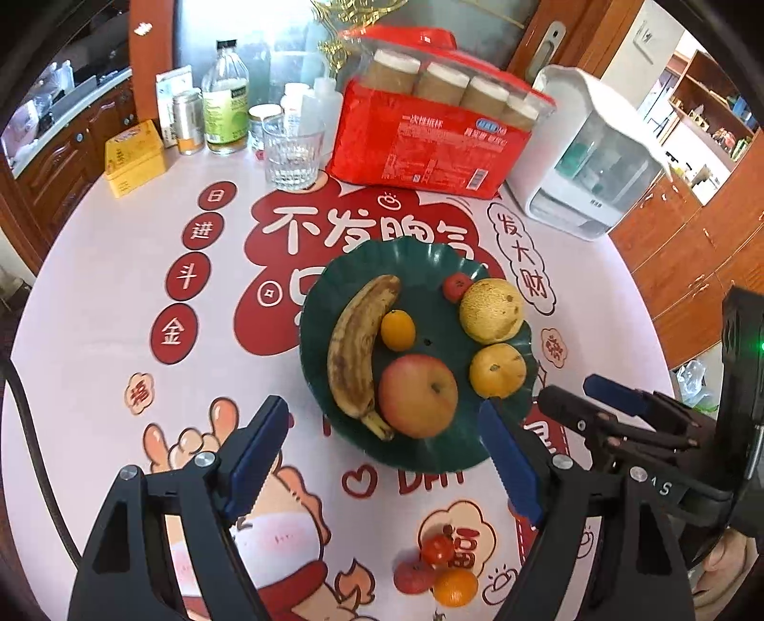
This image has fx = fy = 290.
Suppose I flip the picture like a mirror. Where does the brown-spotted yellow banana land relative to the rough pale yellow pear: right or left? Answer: right
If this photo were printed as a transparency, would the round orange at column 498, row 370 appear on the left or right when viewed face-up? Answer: right
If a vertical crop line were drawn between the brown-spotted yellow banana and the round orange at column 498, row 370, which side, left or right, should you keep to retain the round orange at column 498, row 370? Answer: right
